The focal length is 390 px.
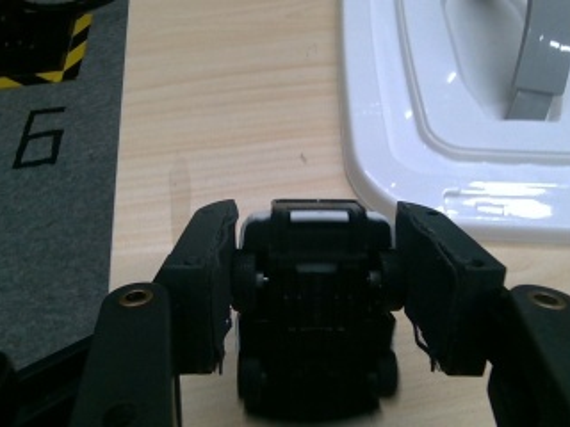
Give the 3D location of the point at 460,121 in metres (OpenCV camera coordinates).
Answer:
(0.085, -0.044, 0.186)

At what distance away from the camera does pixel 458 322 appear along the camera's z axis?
0.074 metres

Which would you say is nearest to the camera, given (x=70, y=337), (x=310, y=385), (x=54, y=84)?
(x=310, y=385)

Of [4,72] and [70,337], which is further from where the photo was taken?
[4,72]

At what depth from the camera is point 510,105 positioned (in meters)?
0.187

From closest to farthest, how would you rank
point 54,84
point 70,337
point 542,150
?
point 542,150
point 70,337
point 54,84

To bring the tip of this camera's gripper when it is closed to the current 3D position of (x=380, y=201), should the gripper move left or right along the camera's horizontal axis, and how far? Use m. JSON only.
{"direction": "right", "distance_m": 0.032}

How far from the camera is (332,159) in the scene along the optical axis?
0.625 ft

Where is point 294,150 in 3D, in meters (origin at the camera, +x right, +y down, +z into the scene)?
(0.005, -0.032, 0.194)

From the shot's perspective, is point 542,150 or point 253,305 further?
point 542,150

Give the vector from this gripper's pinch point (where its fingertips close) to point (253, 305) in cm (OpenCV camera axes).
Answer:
(-1.7, 1.5, -2.2)

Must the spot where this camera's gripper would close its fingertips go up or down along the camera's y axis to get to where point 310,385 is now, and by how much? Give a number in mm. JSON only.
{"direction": "down", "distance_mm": 36}

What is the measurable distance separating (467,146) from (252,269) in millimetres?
135

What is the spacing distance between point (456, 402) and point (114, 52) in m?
1.322

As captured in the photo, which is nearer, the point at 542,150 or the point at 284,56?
the point at 542,150

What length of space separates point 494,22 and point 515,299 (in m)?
0.221

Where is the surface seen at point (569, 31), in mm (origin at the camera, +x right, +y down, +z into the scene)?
(129, -83, 175)

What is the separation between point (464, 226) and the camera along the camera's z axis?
0.526 ft

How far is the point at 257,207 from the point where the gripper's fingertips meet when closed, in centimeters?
6.9

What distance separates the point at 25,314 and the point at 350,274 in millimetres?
877

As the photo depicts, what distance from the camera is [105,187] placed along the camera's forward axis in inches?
35.95

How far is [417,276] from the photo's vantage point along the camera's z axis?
8.8 cm

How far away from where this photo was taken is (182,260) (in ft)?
0.245

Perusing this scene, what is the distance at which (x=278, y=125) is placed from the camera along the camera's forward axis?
0.203 meters

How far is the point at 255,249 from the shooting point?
0.310 feet

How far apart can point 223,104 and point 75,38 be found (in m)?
1.294

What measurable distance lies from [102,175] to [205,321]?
96.5 cm
